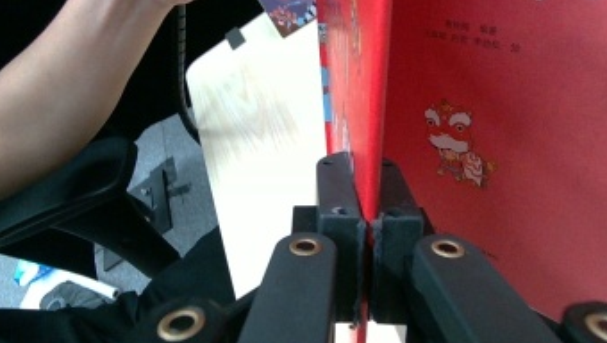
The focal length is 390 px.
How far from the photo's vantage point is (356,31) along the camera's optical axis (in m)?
0.076

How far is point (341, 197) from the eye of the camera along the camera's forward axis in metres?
0.086

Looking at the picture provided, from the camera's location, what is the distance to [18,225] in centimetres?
48.2

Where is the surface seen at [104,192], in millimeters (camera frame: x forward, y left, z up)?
(440, 222, -23)

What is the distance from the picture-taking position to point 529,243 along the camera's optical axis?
0.623 feet

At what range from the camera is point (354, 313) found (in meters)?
0.083

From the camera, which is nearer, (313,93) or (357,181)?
(357,181)

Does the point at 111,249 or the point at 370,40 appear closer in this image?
the point at 370,40

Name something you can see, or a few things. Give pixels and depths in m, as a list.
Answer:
- thin red board (543,102): 0.164 m

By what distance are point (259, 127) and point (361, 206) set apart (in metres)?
0.326

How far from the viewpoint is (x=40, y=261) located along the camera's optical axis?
0.978 metres

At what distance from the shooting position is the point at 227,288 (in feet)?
1.346

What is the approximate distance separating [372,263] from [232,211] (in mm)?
285

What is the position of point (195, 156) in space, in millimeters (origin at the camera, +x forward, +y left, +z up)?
(1502, 413, 60)

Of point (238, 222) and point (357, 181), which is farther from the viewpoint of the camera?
point (238, 222)

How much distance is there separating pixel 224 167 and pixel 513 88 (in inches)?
11.21

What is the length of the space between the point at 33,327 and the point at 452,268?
438 mm

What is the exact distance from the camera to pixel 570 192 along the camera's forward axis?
6.63 inches
